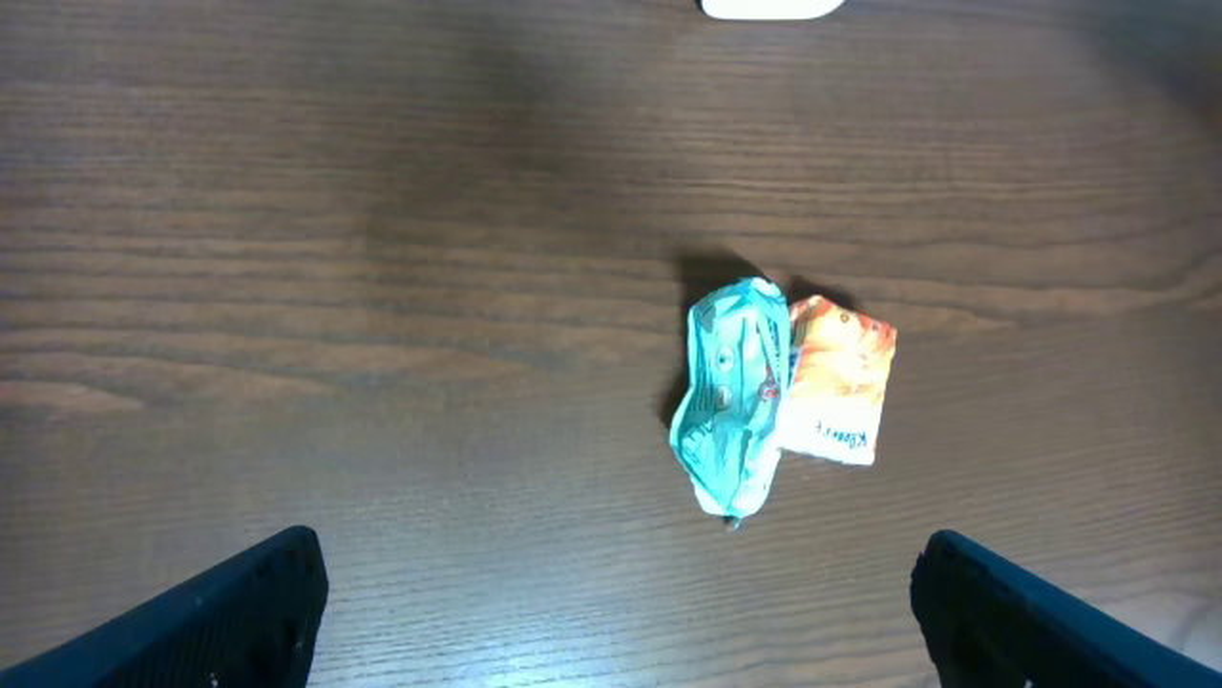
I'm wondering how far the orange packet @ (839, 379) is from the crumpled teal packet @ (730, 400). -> 2.2 inches
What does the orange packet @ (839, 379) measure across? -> 1.8 inches
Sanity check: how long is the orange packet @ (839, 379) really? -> 2.8 inches
